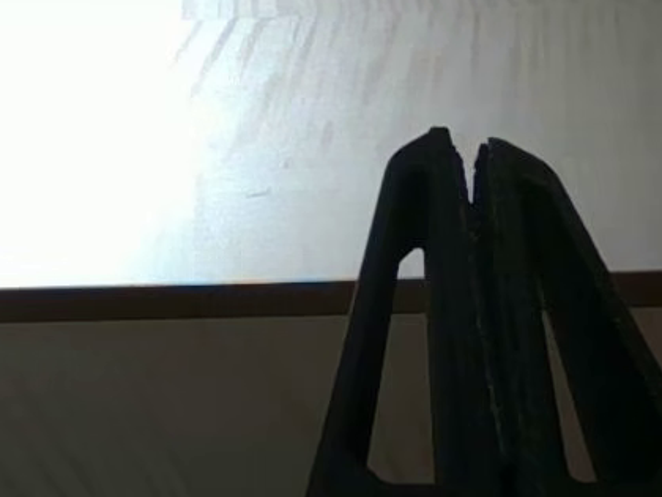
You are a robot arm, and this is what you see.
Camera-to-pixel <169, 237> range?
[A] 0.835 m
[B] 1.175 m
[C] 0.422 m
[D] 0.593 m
C

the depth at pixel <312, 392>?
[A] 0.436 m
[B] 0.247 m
A

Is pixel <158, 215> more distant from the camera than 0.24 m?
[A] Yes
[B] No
A

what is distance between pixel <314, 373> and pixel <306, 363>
0.006 m

